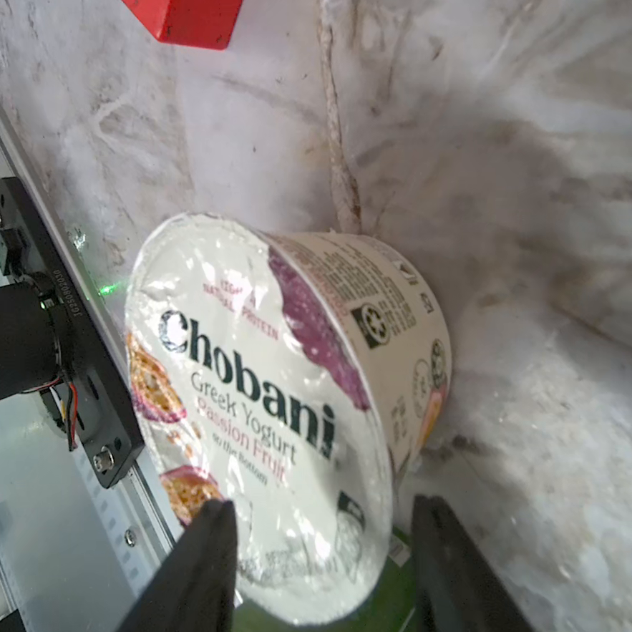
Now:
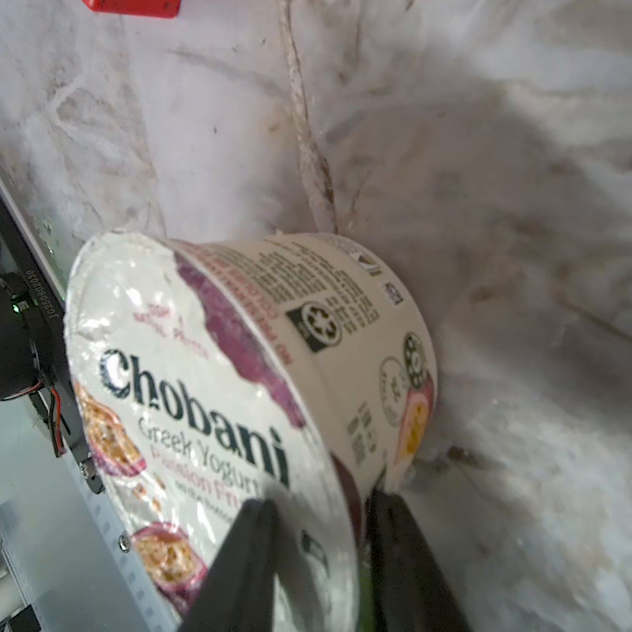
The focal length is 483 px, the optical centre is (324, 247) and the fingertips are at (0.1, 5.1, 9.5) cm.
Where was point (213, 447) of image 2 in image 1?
[257, 412]
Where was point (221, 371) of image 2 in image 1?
[287, 350]
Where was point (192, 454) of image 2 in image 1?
[236, 413]
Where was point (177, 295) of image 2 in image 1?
[257, 280]
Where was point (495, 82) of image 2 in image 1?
[506, 123]
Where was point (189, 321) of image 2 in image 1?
[263, 303]
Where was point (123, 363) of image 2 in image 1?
[183, 324]
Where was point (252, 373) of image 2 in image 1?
[321, 358]
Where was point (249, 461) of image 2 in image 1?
[293, 428]
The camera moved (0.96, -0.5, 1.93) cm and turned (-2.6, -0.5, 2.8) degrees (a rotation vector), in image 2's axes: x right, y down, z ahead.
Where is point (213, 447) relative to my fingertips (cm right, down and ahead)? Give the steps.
In image 1: (257, 412)
Lens distortion: small
Corrected for the turn = (257, 412) rotated by (2.6, 0.5, -2.8) degrees = (270, 391)
Parallax in x = 270 - 213 = 57 px
Pixels from centre = 270 - 324 = -54 px
Depth = (focal length * move right - pixels from centre * move ahead) / parallax = (483 * 0.96 - (-54) * 1.93) / 57 = (463.68 - (-104.22)) / 57 = 567.9 / 57 = 10.0 cm
Right of the camera: about -2.3 cm
Down from the camera: about 3.9 cm
Offset = (right, down, depth) - fingertips = (-2.3, 3.9, 10.0) - (0.1, 5.1, 9.5) = (-2.4, -1.2, 0.5) cm
Between the fingers? maybe
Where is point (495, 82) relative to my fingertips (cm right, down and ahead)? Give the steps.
In image 1: (506, 123)
Lens distortion: small
Corrected for the turn = (506, 123) rotated by (2.6, 0.5, -2.8) degrees = (506, 90)
Parallax in x = 506 - 495 = 11 px
Pixels from centre = 506 - 324 = 182 px
Depth = (focal length * move right - pixels from centre * move ahead) / parallax = (483 * 0.96 - 182 * 1.93) / 11 = (463.68 - 351.26) / 11 = 112.42 / 11 = 10.2 cm
Right of the camera: about 3.7 cm
Down from the camera: about -3.3 cm
Offset = (right, down, depth) - fingertips = (3.7, -3.3, 10.2) - (0.1, 5.1, 9.5) = (3.6, -8.4, 0.7) cm
Between the fingers? no
